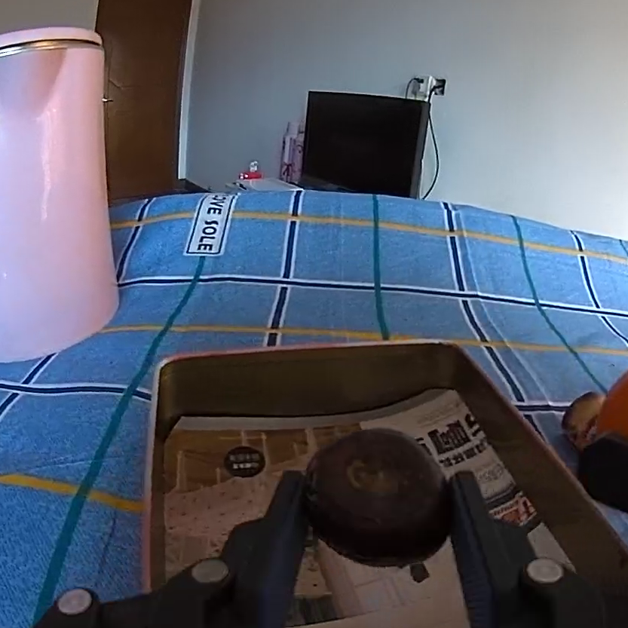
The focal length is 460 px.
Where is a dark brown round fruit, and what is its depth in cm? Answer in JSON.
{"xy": [380, 506], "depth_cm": 10.2}
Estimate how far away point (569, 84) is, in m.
1.173
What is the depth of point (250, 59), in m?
2.558
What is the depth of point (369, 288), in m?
0.388
